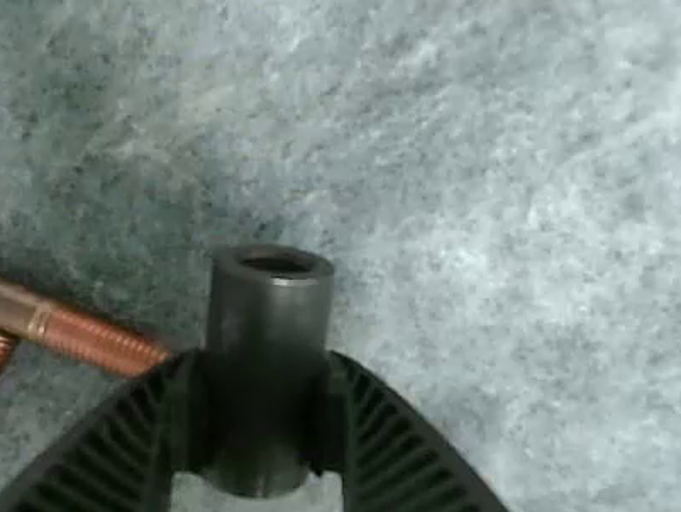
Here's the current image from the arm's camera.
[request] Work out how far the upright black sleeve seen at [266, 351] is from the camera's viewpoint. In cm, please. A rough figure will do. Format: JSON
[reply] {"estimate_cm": 11}
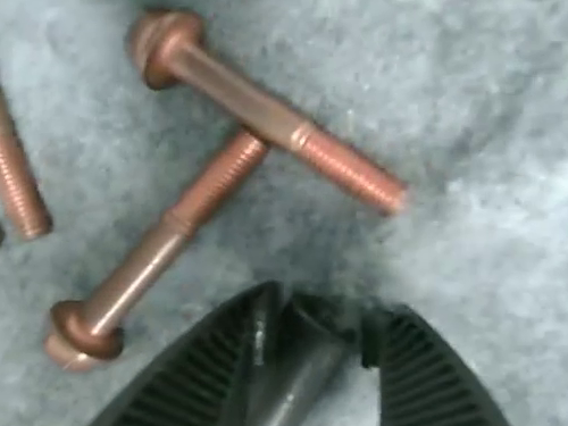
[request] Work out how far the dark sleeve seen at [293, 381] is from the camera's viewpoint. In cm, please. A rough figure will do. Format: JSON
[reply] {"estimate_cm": 12}
